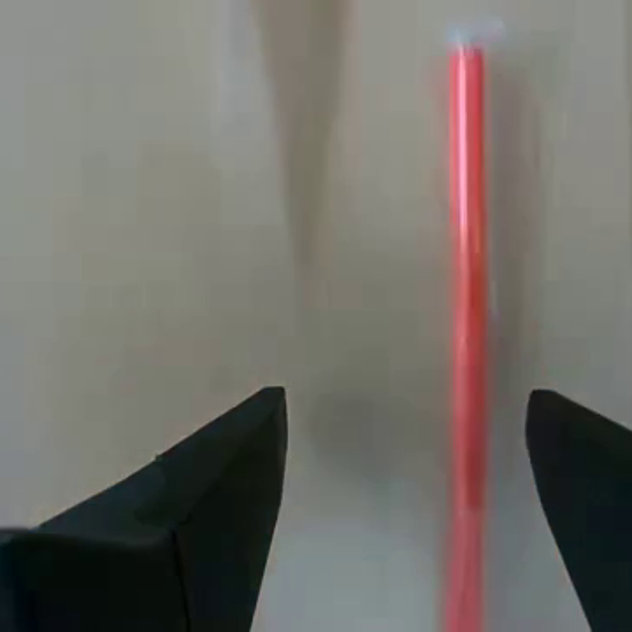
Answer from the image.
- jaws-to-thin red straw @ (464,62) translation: 11 millimetres right, then 66 millimetres up, then 37 millimetres forward
